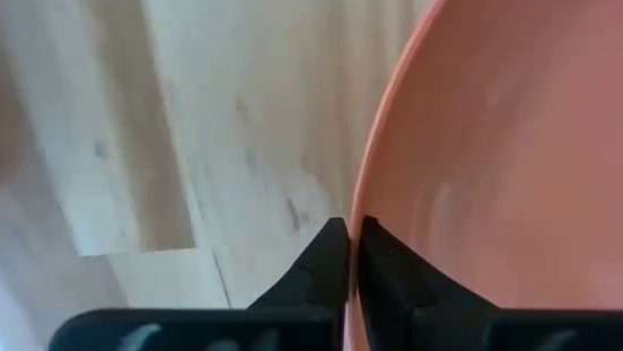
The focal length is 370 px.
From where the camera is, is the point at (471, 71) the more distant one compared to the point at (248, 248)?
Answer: No.
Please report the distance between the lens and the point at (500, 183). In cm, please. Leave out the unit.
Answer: 12.1
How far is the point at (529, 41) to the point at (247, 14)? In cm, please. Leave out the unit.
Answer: 8.4
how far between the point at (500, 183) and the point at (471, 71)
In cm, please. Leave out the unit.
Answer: 4.1
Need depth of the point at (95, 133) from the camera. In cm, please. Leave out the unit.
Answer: 12.6
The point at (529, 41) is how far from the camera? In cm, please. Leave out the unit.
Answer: 10.4
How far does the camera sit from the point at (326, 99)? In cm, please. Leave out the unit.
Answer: 12.2
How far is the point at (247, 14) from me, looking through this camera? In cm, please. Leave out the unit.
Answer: 11.3
